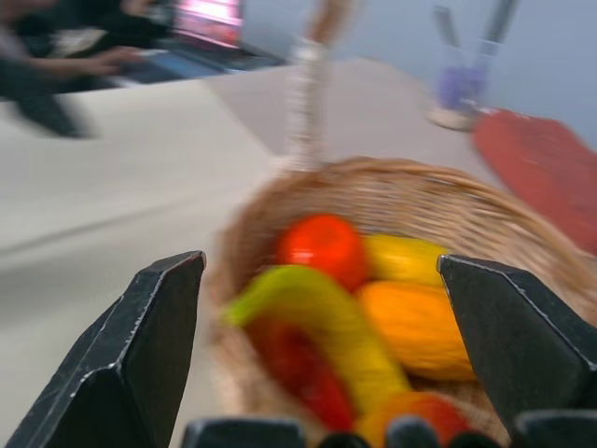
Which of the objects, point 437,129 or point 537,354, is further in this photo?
point 437,129

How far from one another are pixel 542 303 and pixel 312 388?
0.13 meters

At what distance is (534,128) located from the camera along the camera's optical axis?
476 millimetres

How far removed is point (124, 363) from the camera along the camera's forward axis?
5.7 cm

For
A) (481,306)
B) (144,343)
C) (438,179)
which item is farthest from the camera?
(438,179)

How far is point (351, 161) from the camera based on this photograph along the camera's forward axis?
0.26 metres

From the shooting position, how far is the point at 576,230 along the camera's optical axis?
340 mm

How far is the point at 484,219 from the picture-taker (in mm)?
239

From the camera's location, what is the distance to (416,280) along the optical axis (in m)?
0.25

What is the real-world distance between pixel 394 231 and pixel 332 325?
0.389 ft

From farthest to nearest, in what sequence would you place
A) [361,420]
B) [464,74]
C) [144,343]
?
1. [464,74]
2. [361,420]
3. [144,343]

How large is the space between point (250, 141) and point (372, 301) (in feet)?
1.06

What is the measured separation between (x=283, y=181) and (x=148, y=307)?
180 millimetres

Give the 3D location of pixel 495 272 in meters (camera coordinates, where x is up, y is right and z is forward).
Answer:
(-0.010, 0.044, 0.079)

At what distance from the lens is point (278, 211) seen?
0.24m

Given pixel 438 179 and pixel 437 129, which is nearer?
pixel 438 179

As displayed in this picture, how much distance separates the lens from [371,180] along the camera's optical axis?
0.875 ft

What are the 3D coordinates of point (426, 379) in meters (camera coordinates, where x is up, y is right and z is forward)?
(-0.096, 0.082, 0.224)

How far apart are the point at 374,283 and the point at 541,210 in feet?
0.79

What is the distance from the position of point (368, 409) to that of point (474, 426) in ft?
0.23

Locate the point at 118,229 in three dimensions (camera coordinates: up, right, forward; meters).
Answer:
(-0.005, -0.161, 0.336)

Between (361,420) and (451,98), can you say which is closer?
(361,420)

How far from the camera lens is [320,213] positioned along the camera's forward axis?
0.27m
